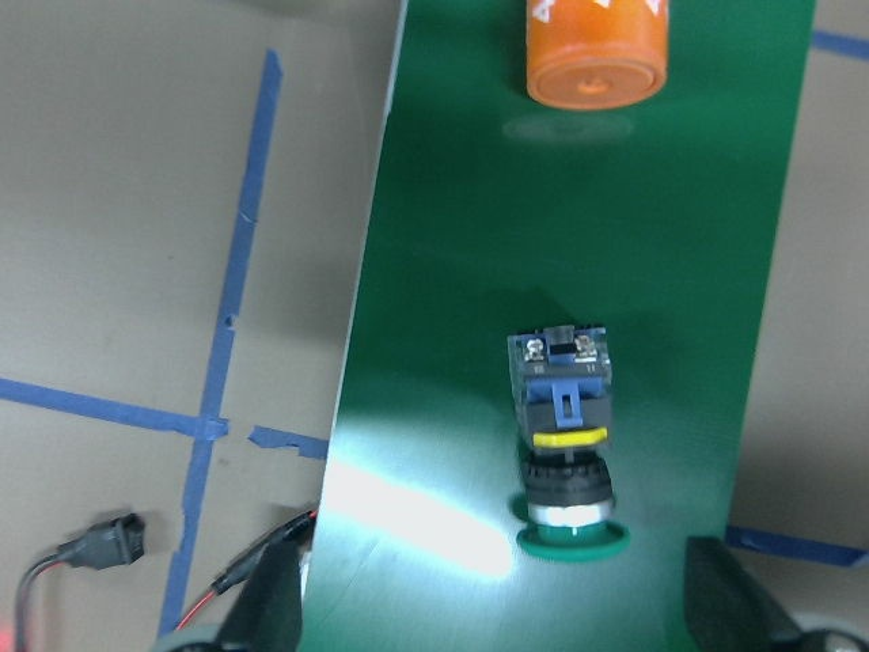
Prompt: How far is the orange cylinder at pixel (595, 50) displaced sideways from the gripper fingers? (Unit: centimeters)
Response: right by 3.7 cm

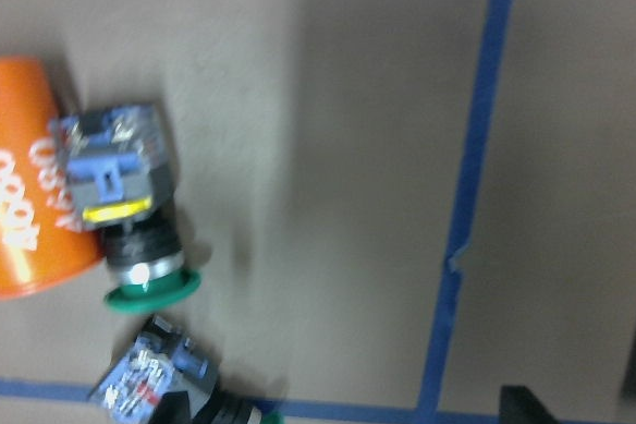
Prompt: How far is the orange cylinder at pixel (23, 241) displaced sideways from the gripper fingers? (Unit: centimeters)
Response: left by 11.0 cm

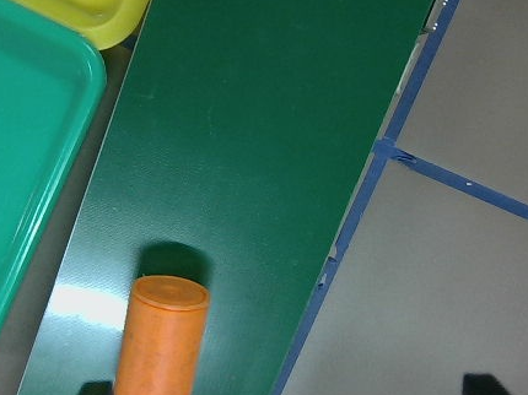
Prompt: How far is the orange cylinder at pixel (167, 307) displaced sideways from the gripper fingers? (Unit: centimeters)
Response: left by 5.4 cm

